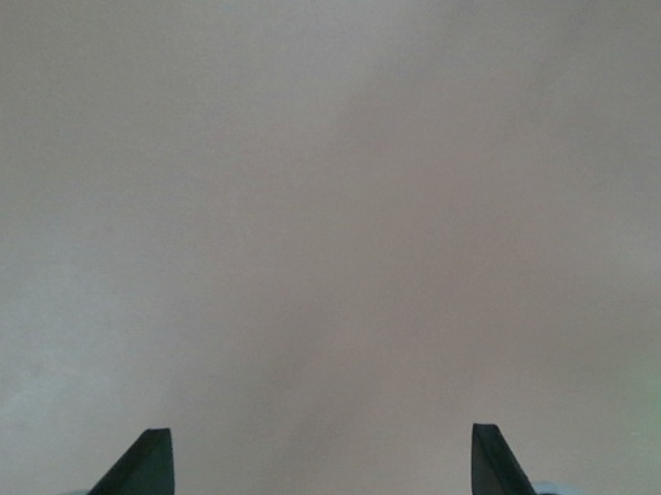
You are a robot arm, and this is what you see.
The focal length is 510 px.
camera-to-point at 35,355 distance - 41.2 cm
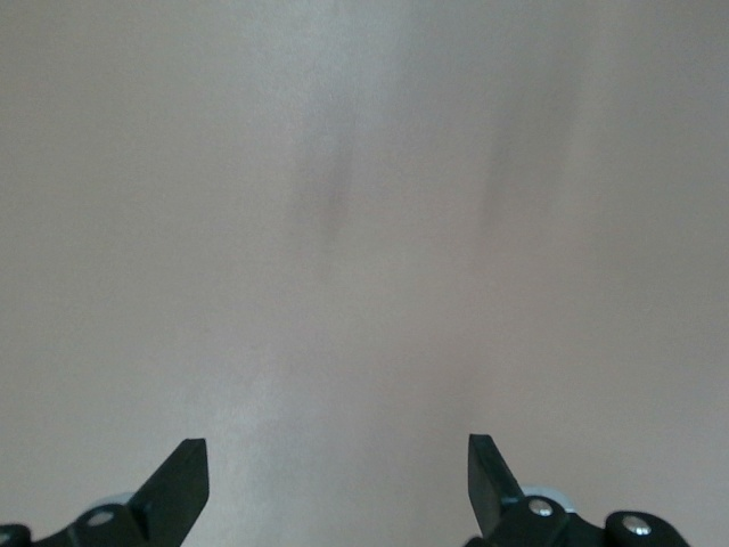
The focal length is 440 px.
camera-to-point at 47,385 distance - 27.4 cm
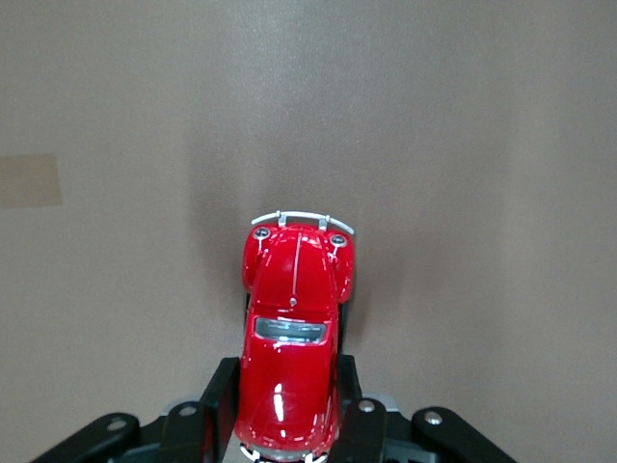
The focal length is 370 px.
camera-to-point at 253,316 distance - 13.7 cm
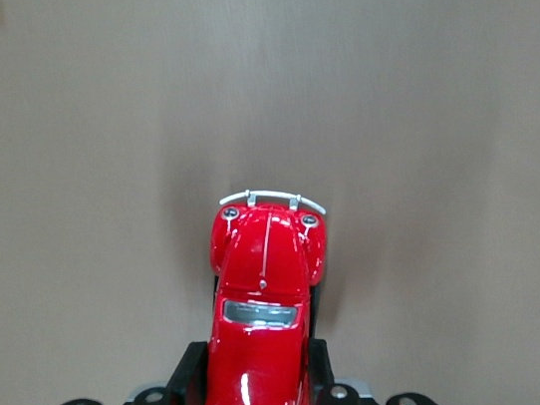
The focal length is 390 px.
camera-to-point at 464,365 distance - 16.4 cm
